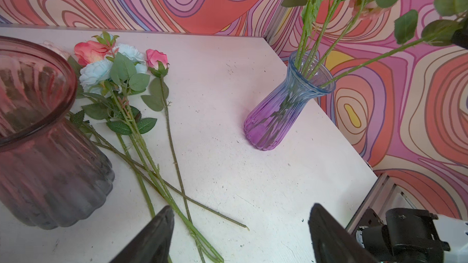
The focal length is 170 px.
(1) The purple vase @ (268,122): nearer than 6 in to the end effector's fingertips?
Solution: no
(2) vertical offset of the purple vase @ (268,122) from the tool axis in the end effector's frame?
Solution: down: 3.6 in
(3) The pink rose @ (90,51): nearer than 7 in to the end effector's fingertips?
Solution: no
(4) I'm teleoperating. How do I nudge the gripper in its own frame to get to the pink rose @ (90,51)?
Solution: left: 12.1 in, up: 1.7 in, forward: 12.6 in
